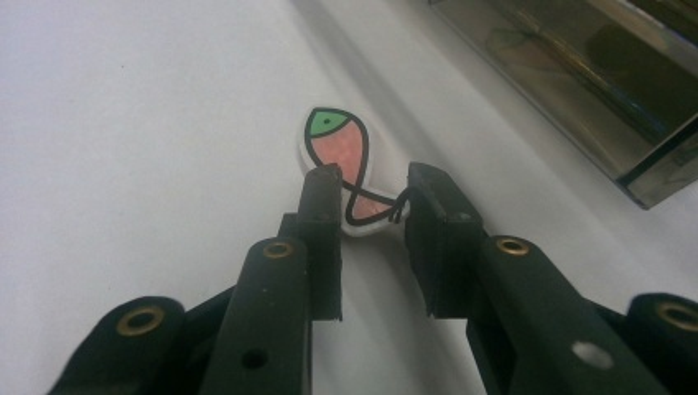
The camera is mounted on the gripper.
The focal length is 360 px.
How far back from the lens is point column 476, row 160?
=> 12.2 centimetres
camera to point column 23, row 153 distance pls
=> 12.7 centimetres
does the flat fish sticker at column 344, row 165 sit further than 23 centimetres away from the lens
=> nope
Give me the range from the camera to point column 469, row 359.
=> 9.3 centimetres
